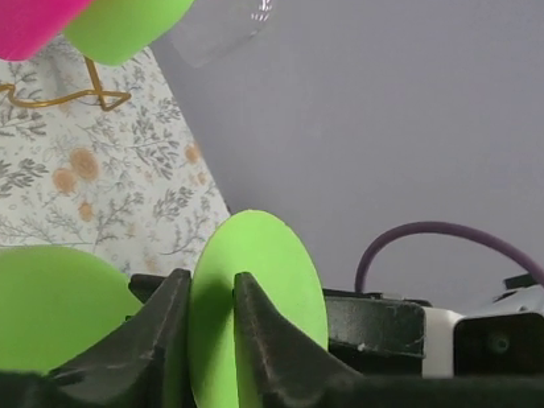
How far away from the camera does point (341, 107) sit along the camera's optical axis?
758 mm

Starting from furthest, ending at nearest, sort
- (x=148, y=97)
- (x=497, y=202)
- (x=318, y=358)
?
(x=497, y=202)
(x=148, y=97)
(x=318, y=358)

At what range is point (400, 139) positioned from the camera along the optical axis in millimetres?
750

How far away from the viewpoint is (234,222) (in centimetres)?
15.3

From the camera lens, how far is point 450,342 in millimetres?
226

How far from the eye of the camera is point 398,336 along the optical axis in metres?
0.206

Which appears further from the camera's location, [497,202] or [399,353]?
[497,202]

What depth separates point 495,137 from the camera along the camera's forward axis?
0.714 m

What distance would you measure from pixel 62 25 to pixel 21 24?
0.083ft

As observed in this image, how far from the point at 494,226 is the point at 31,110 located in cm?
62.8

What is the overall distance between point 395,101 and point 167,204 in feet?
1.133

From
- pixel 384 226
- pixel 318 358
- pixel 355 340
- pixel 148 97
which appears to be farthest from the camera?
pixel 384 226

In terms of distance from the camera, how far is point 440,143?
2.418 ft

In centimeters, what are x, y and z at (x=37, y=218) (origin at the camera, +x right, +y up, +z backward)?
(-22.1, -1.3, -46.3)

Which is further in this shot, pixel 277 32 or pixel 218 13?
pixel 277 32

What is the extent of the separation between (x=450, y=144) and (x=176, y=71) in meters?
0.421

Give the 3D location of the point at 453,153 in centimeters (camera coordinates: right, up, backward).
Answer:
(24.8, 6.9, -73.7)

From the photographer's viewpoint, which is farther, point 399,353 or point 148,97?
point 148,97

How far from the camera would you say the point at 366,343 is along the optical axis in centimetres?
19.9

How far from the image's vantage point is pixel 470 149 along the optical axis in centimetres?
72.9

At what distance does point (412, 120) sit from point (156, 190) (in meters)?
0.366

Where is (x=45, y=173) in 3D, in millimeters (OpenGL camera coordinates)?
(-224, 30, -488)

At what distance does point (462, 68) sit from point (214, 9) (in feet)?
1.271
